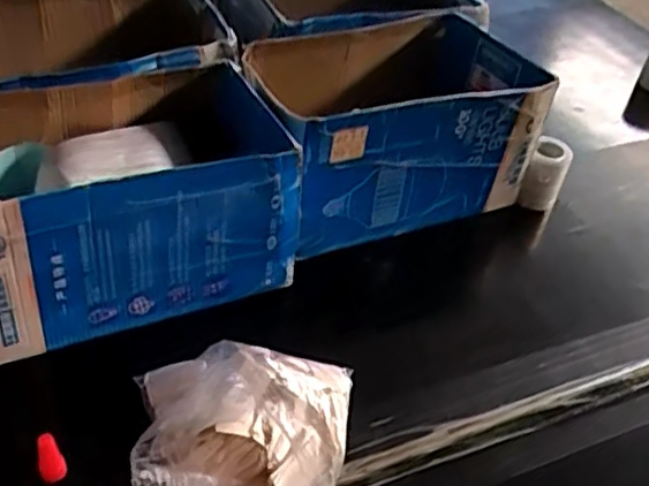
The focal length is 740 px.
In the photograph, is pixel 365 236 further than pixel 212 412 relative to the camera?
Yes

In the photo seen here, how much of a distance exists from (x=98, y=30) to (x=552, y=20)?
718 millimetres

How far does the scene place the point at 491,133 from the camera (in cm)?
73.3

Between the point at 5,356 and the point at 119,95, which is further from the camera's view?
the point at 119,95

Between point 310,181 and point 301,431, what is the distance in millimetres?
240

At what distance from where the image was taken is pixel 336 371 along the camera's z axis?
1.976 ft

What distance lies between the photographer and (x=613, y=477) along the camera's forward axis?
0.571m

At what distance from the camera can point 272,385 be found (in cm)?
53.6

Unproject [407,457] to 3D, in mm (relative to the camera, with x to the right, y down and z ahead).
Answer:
(63, 164, 569)

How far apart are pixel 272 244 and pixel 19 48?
443 millimetres

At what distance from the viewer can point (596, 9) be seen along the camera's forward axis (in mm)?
1243

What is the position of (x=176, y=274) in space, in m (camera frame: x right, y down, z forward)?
(-0.124, 0.027, 0.621)

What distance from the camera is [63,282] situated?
572 mm

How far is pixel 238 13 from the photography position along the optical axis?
2.848ft

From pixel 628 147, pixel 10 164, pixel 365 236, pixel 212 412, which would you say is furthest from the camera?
pixel 628 147

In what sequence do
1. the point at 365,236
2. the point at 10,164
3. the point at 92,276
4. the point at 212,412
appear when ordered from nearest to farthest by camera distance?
the point at 212,412 < the point at 92,276 < the point at 10,164 < the point at 365,236

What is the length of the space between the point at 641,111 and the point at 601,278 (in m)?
0.473

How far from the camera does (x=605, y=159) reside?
0.910 meters

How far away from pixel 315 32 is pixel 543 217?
0.323 m

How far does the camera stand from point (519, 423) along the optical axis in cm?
60.0

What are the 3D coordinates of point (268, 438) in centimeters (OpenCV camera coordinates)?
(-3.9, 13.6, 51.6)

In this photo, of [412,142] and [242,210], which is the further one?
[412,142]

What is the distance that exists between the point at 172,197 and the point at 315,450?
218 millimetres
